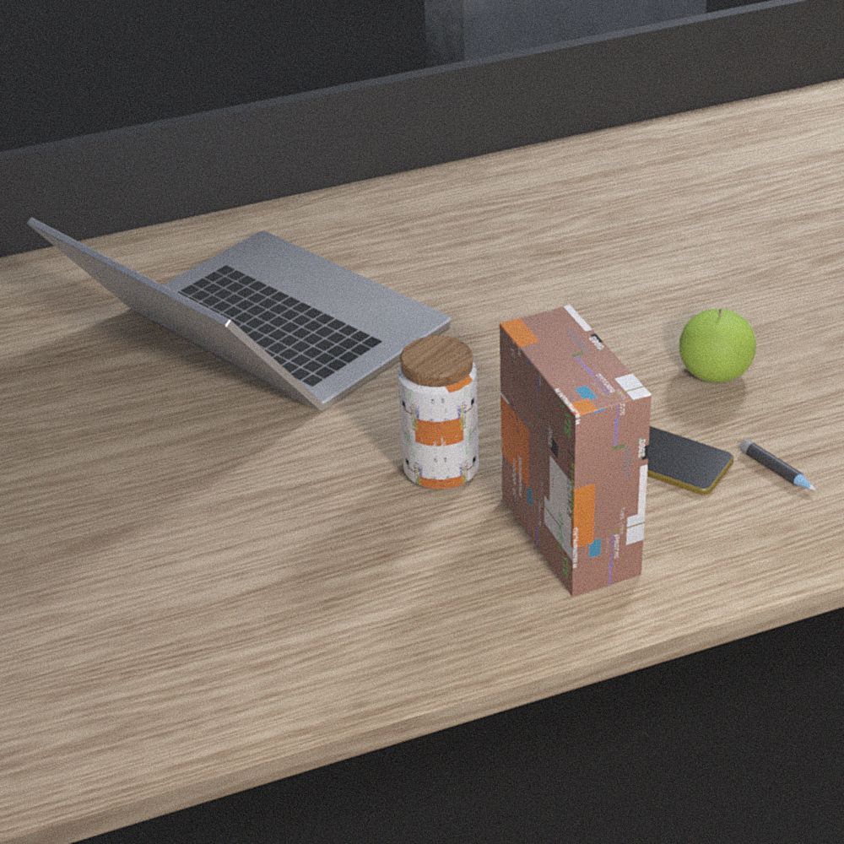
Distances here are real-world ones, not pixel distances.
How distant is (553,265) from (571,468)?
0.597 metres

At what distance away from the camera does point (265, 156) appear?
207.4 centimetres

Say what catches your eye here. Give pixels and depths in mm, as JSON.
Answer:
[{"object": "laptop", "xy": [277, 310], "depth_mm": 1878}, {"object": "box", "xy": [574, 448], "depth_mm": 1387}]

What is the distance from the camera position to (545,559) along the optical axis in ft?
5.031

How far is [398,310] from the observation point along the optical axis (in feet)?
6.133

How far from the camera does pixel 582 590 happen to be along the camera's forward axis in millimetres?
1492

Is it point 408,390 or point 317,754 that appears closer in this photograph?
point 317,754

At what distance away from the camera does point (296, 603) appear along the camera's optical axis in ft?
4.928

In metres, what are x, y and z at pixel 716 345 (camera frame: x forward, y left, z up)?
(1.699, -0.312, 0.081)

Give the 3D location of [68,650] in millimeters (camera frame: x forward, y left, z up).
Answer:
(1465, 322, -208)

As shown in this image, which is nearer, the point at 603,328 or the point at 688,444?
the point at 688,444

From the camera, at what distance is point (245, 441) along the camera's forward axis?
170.2 cm

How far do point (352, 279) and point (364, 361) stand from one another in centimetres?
17.3

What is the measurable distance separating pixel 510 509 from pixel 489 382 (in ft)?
0.714

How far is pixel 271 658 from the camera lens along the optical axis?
144.6 cm

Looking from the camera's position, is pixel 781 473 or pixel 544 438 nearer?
pixel 544 438

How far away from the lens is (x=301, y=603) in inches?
59.08

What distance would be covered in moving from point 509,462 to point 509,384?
0.310ft
